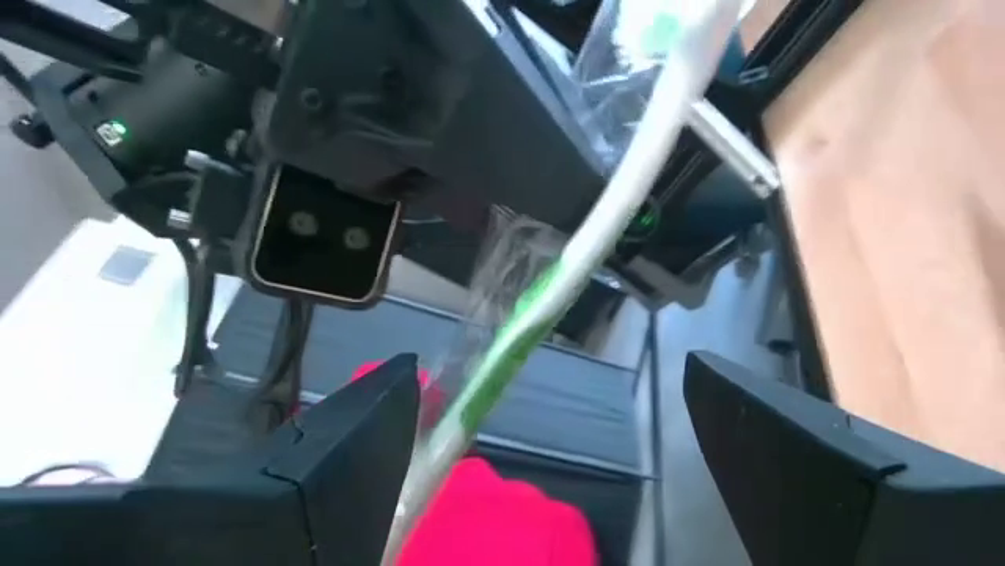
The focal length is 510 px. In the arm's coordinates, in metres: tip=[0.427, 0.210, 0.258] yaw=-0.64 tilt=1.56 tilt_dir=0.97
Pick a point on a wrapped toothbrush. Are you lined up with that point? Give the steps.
Wrapped toothbrush: pixel (542, 316)
Spot straight below the gripper: (561, 368)
Offset right in the picture ≈ 0.016 m (measured in the arm's xy plane; from this camera angle, the point appears left of the landing spot)
Offset up in the picture ≈ -0.013 m (measured in the arm's xy plane; from this camera angle, the point appears above the landing spot)
Picture right, in the arm's axes = (cos(yaw), sin(yaw)) = (cos(-0.64), sin(-0.64)) = (0.802, -0.597)
Picture up, in the arm's axes = (-sin(yaw), cos(yaw)) = (0.597, 0.802)
Move = offset right × picture right + offset up × picture up = 0.016 × (0.802, -0.597) + (-0.013) × (0.597, 0.802) = (0.005, -0.020) m
New position = tip + move = (0.427, 0.210) + (0.005, -0.020) = (0.432, 0.190) m
Length of the move = √(0.005² + (-0.020)²) = 0.021 m
Lined up (within 0.02 m)? 0.021 ≥ 0.02, so no
